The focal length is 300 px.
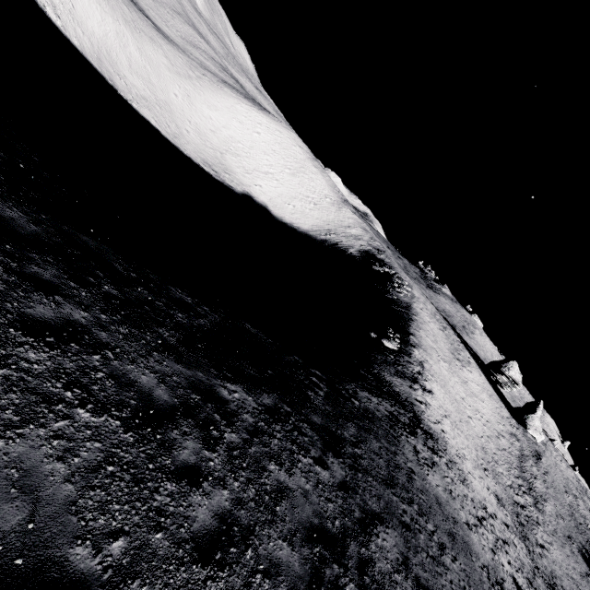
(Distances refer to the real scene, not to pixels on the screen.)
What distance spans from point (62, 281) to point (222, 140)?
247 feet

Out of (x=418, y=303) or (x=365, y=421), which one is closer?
(x=365, y=421)

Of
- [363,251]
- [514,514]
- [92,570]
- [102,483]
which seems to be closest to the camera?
[92,570]

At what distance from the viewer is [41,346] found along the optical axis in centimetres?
430

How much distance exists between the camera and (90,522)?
11.2 ft

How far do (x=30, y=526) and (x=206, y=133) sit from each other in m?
77.3

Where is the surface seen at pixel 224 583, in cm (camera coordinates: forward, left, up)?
(421, 101, -411)

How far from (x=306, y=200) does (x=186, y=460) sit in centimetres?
7651

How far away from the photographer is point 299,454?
8141mm

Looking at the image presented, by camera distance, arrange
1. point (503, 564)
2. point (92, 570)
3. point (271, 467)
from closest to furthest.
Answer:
point (92, 570)
point (271, 467)
point (503, 564)

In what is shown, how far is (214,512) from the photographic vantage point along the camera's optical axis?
4844 millimetres

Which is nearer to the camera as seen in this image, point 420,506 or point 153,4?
point 420,506

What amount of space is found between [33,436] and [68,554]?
1.34 metres

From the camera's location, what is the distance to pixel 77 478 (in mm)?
3590

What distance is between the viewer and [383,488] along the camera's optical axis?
1121cm

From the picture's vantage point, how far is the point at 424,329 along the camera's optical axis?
51.8 meters

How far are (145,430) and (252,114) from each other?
89742 mm

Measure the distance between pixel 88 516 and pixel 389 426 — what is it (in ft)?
55.2

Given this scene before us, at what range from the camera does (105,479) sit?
383 cm

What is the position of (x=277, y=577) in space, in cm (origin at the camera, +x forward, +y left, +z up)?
(500, 30, -479)

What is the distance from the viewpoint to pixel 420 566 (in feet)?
31.3

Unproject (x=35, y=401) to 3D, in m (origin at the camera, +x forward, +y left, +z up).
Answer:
(3.77, 3.32, -1.36)

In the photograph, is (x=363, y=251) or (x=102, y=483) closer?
(x=102, y=483)
